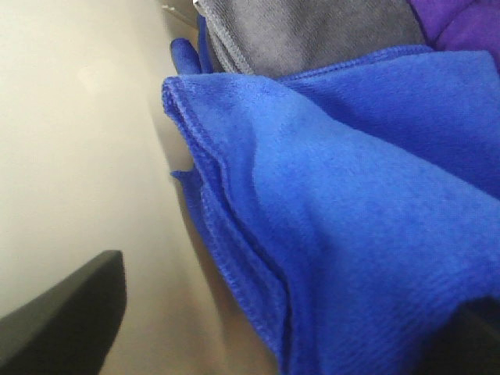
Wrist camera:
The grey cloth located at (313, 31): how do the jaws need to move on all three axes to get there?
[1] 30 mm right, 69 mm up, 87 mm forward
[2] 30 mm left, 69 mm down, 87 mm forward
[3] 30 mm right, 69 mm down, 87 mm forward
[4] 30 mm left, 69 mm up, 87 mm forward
[1] 30 mm right, 69 mm up, 87 mm forward

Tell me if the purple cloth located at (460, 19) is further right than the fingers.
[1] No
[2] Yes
[2] Yes

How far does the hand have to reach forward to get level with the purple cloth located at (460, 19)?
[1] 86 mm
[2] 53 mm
[1] 86 mm

